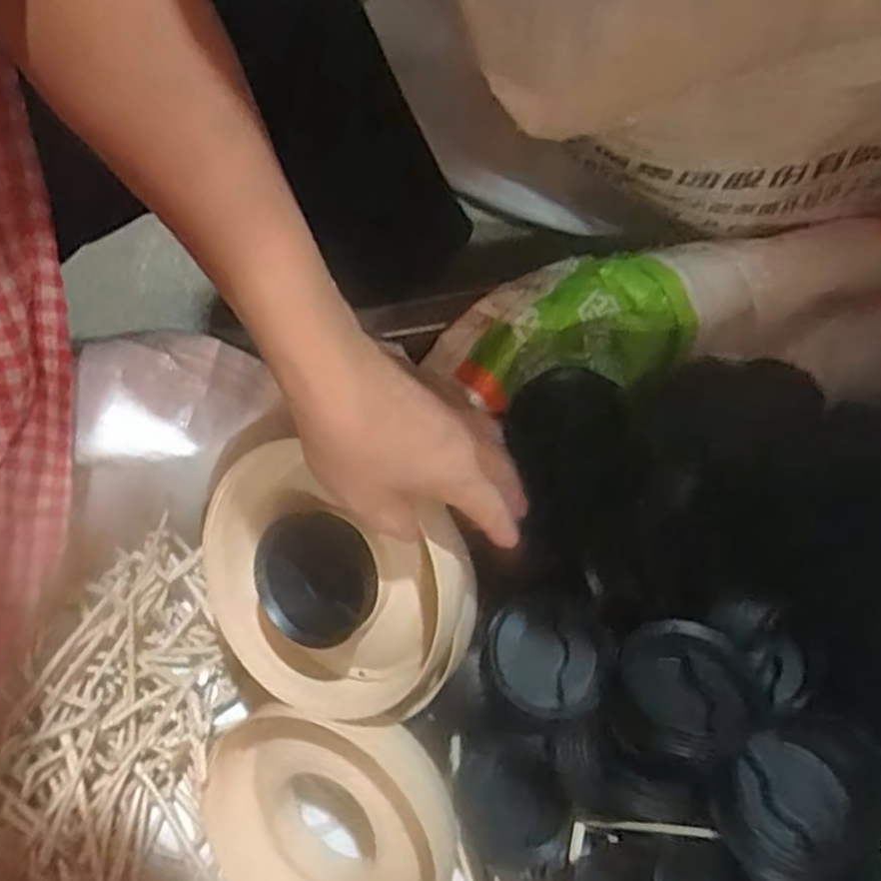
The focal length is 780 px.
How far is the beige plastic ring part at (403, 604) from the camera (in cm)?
45.4
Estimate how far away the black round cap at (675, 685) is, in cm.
44.4
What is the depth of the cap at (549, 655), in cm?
48.1
